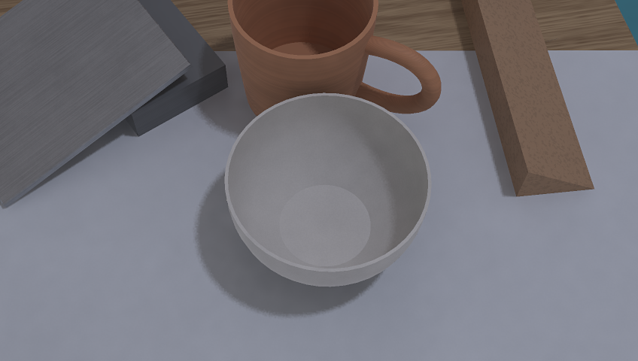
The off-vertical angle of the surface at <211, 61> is 90 degrees.
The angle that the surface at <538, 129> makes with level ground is 31 degrees.
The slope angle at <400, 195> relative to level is 59 degrees.
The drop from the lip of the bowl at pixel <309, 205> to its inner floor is 4.9 centimetres.
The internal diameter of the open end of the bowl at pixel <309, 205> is 9.3 centimetres.
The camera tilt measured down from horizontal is 60 degrees.
